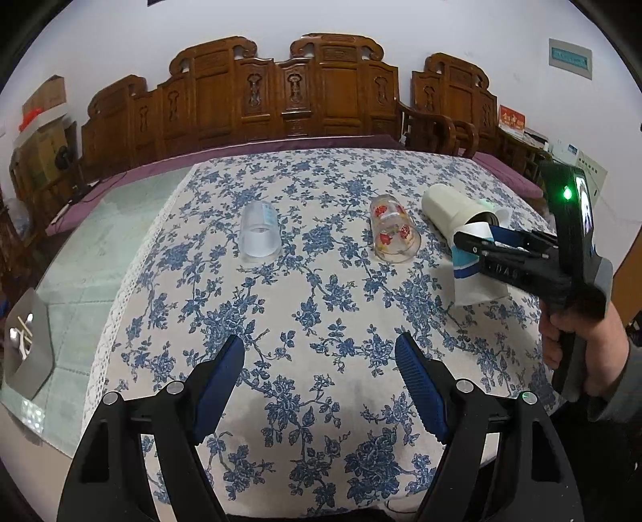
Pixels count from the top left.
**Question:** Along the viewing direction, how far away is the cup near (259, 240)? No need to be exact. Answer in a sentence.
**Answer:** Measured from the camera, the cup near (259, 240) is 328 mm away.

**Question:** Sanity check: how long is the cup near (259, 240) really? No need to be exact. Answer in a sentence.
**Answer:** The maximum extent of the cup near (259, 240) is roughly 91 mm.

